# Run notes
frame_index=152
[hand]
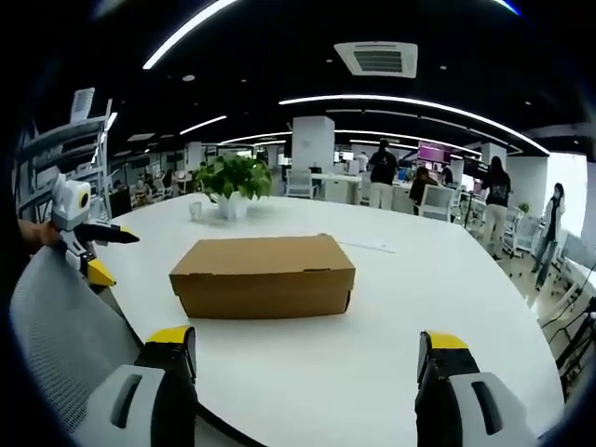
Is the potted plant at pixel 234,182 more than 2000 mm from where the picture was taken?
No.
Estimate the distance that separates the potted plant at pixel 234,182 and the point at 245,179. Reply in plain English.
~49 mm
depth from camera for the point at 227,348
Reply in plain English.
Depth: 246 mm.
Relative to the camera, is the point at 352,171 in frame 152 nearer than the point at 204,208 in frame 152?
No.
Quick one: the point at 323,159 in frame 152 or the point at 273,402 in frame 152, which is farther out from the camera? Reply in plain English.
The point at 323,159 in frame 152 lies farther out.
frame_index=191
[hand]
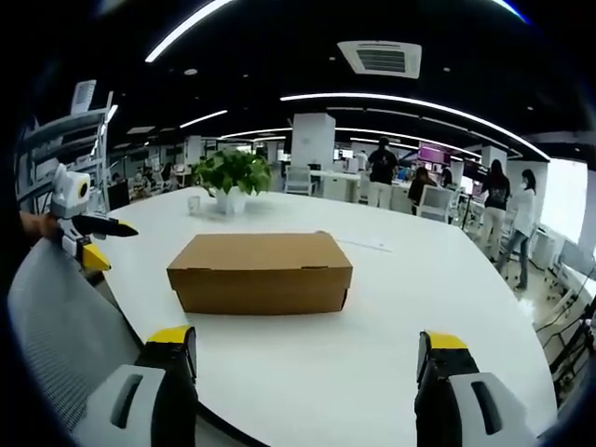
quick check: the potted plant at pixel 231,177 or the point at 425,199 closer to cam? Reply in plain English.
The potted plant at pixel 231,177 is the nearer one.
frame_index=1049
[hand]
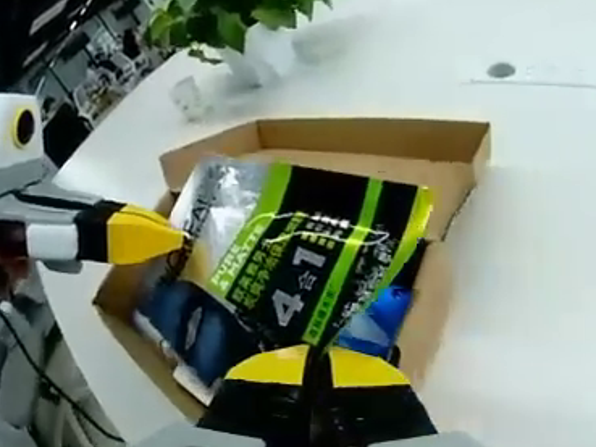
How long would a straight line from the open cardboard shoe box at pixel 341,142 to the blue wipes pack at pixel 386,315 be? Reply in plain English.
Around 220 mm, point to point.
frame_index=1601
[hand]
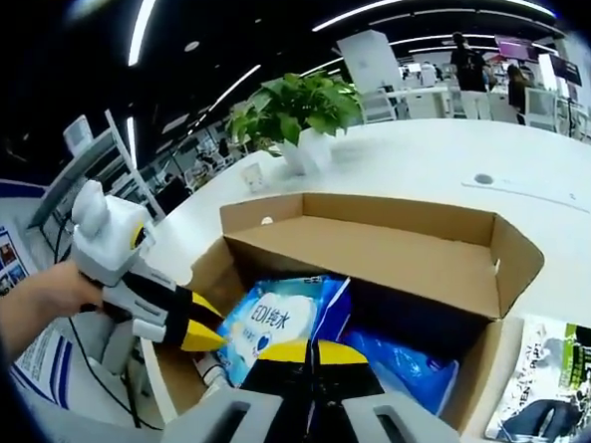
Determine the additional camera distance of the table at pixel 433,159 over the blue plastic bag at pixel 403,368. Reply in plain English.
300 mm behind.
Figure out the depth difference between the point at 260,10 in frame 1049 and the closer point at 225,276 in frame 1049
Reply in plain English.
Around 325 mm deeper.
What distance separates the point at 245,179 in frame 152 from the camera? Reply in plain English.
Looks like 792 mm.
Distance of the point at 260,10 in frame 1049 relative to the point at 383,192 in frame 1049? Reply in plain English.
Roughly 508 mm.
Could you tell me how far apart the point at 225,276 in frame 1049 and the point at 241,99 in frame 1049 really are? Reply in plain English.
Roughly 582 mm in a straight line.
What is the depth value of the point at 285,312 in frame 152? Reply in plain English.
The point at 285,312 in frame 152 sits about 312 mm away.
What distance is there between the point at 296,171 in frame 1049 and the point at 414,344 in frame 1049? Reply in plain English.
111 mm or so.
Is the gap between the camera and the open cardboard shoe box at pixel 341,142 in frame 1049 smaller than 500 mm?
Yes.
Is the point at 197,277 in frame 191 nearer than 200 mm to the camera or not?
No.
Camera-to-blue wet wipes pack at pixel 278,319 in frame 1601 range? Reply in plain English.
Close to 149 mm.
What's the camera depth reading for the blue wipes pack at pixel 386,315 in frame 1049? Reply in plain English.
That's 201 mm.
